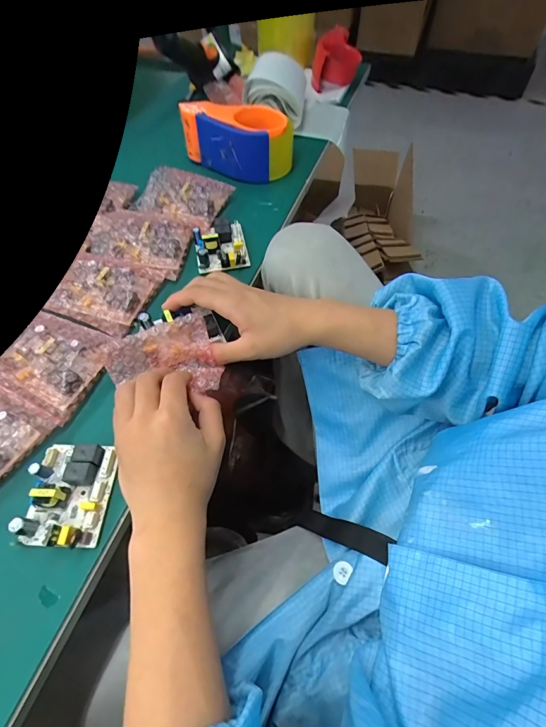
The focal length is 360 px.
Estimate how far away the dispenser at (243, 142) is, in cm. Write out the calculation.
Edges: (184, 140), (294, 140)
Actual span ≈ 16.1 cm
Span in the image = 294 − 184 = 110 px
Depth = focal length × actual span / span in the image = 360 × 16.1 / 110 = 52.7 cm
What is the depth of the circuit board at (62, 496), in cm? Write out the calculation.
Edges: (8, 523), (103, 523)
Actual span ≈ 7.7 cm
Span in the image = 103 − 8 = 95 px
Depth = focal length × actual span / span in the image = 360 × 7.7 / 95 = 29.2 cm
